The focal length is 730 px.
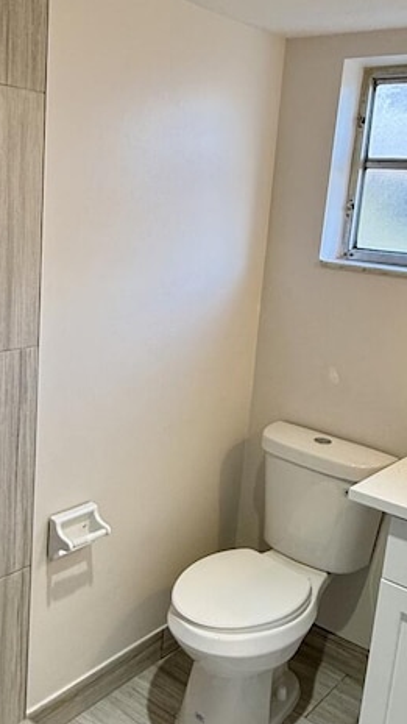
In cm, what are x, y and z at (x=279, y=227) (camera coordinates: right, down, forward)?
(26, -48, 259)

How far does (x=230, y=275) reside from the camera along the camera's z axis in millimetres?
2477

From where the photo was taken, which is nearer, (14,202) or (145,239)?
(14,202)

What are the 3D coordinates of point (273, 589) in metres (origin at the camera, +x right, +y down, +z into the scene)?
(0.20, 0.67, 2.19)

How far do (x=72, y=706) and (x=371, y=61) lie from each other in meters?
2.23

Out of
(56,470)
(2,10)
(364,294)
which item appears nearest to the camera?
(2,10)

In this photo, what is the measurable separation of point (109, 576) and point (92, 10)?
1609mm

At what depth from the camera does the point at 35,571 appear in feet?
6.49

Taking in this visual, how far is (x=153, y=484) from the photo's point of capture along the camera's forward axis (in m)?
2.35

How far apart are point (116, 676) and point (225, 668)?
50 centimetres

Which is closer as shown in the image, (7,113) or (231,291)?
(7,113)

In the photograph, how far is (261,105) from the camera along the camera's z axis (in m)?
2.44

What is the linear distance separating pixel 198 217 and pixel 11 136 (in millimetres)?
761

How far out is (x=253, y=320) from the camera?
266 centimetres

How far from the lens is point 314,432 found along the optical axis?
254 cm

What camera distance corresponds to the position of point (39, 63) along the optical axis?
5.46ft

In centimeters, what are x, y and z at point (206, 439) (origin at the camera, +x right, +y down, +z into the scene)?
(0, 27, 257)

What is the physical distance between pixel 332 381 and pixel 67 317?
103 centimetres

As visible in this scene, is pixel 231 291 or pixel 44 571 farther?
pixel 231 291

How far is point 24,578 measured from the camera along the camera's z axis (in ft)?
6.37

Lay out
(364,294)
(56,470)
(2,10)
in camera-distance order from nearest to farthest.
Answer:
(2,10), (56,470), (364,294)

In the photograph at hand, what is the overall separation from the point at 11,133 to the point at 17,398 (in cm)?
64

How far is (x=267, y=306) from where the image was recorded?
2.66 m
